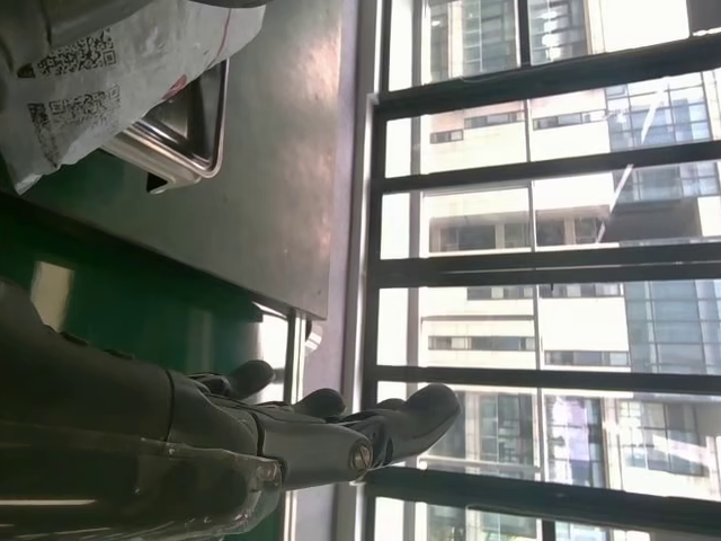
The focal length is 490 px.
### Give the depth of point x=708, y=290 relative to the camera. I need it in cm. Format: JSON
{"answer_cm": 199.4}

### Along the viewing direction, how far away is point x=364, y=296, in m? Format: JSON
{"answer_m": 2.273}

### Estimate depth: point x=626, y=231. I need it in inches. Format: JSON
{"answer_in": 84.6}

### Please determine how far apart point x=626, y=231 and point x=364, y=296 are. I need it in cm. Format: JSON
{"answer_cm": 116.5}

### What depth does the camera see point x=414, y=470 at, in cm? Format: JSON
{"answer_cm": 201.3}

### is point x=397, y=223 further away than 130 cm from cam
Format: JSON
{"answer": true}

